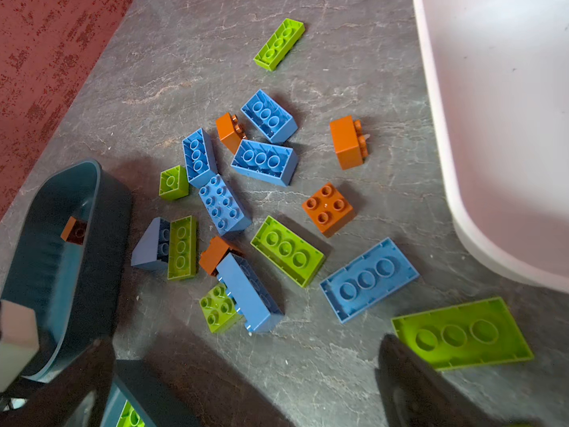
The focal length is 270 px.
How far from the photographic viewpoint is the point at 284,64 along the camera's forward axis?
1.103 feet

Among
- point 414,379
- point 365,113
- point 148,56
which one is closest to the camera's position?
point 414,379

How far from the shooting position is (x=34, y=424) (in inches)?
2.16

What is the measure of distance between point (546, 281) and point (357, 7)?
1.024 ft

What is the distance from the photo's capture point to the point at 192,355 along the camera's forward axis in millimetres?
259

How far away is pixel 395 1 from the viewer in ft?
0.999

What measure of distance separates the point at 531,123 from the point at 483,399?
17.8cm

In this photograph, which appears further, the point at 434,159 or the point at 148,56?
the point at 148,56

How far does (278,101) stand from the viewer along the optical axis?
32.2cm

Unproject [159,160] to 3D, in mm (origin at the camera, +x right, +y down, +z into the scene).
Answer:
(-184, -73, 369)

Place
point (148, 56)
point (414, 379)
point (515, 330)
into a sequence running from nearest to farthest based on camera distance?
1. point (414, 379)
2. point (515, 330)
3. point (148, 56)

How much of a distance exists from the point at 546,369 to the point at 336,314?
0.375ft

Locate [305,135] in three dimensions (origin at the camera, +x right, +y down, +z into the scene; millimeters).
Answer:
(20, -79, 293)

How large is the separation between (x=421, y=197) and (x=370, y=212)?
0.038 m

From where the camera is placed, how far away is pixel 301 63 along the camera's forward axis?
1.073 feet

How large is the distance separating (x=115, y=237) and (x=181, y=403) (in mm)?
194

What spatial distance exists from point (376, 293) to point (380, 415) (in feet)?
0.242

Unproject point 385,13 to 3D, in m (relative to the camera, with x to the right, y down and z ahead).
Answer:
(0.107, -0.204, 0.304)

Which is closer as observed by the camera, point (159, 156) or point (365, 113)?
point (365, 113)

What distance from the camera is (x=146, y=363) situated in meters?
0.272

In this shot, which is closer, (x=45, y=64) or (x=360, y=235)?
(x=360, y=235)

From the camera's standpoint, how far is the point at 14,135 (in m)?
0.507

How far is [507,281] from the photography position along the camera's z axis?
7.96 inches
